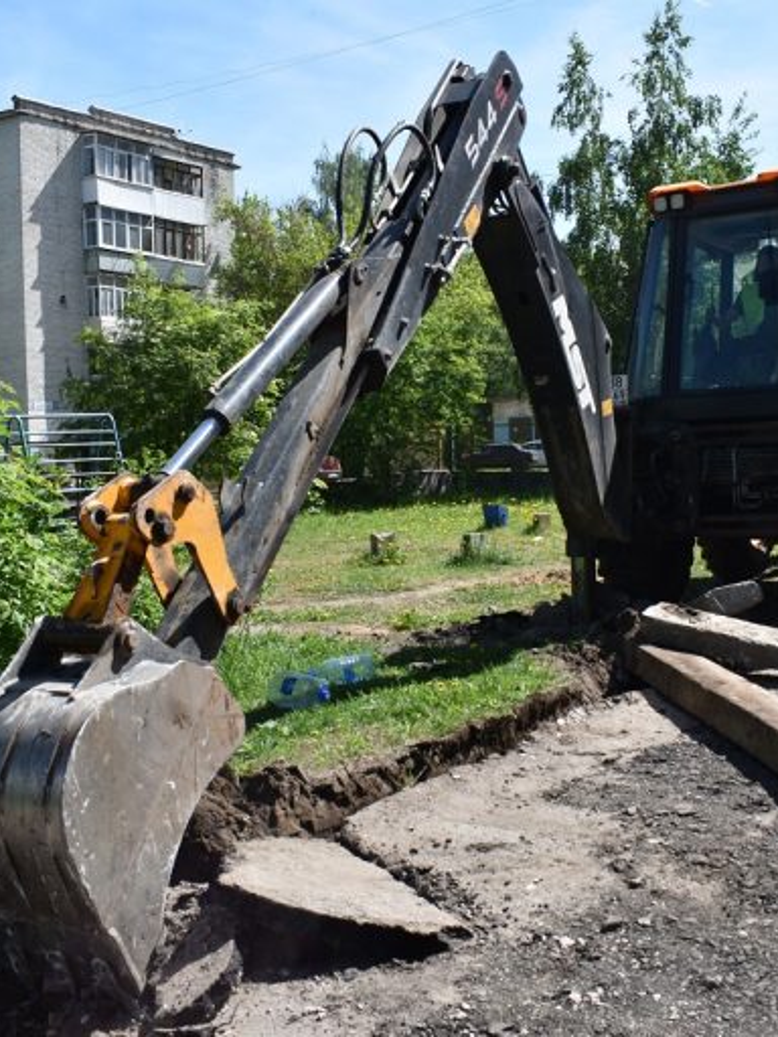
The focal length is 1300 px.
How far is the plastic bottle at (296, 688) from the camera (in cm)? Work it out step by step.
Edges: (269, 693), (330, 686)
Physical size: about 34.5 cm
Size in the image = sqrt((330 - 269)^2 + (693 - 686)^2) = 61 px
Depth = focal length * physical size / size in the image = 1300 * 34.5 / 61 = 735.2 cm
